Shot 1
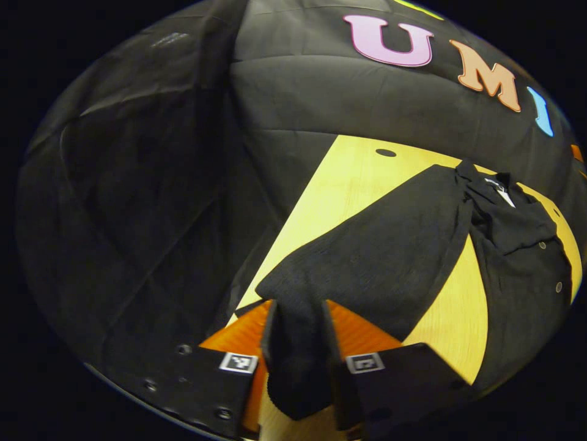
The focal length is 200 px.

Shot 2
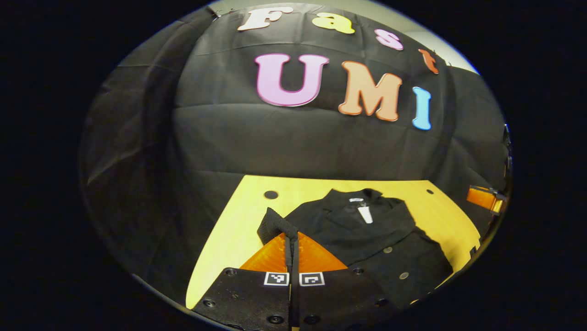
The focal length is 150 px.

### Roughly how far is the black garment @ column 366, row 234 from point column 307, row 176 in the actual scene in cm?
around 41.9 centimeters

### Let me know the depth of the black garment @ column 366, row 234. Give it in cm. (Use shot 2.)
around 31.3 centimeters

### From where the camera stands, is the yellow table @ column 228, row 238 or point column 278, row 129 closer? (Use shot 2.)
the yellow table @ column 228, row 238

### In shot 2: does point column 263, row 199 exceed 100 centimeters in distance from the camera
no

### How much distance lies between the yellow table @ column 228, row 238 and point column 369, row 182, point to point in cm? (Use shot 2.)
around 64.2 centimeters

